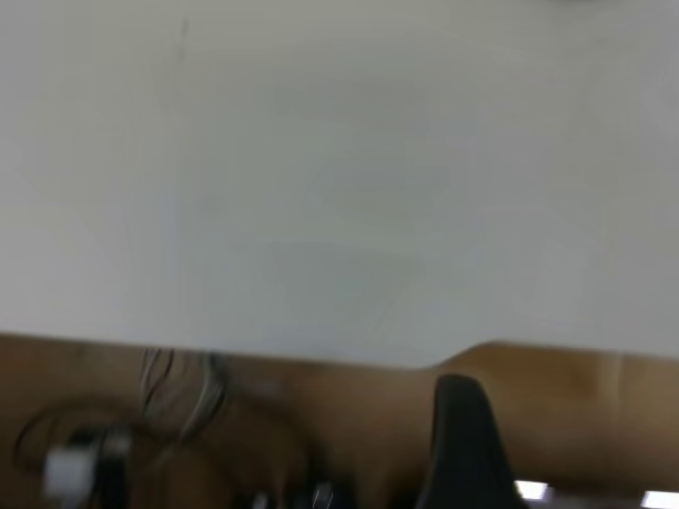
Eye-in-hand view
Could you tell me how far apart the surface at x=611, y=347 and the surface at x=158, y=245 really are? (Unit: millimetres) Tell me briefly. Answer: The distance from the surface at x=611, y=347 to the surface at x=158, y=245 is 324 mm.
depth from camera for the surface at x=637, y=211
(Unit: millimetres) Tell me briefly. Answer: In this image, the depth of the surface at x=637, y=211 is roughly 481 mm.
Straight-line distance, the surface at x=87, y=197 to the surface at x=30, y=247? (Unit: millimetres) Tell me briefly. Answer: The distance separating the surface at x=87, y=197 and the surface at x=30, y=247 is roughly 53 mm.
